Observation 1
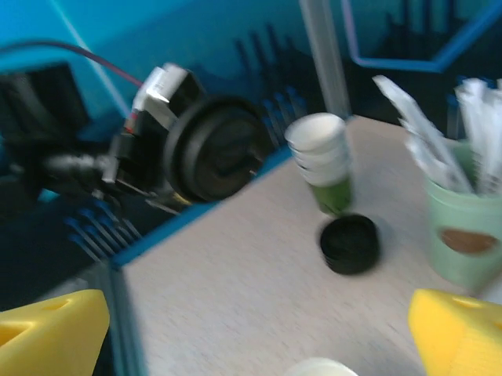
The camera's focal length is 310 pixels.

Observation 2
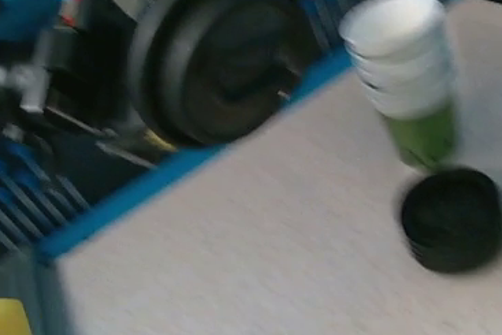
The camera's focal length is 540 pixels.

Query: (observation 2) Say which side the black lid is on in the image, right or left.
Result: right
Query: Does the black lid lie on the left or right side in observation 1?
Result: right
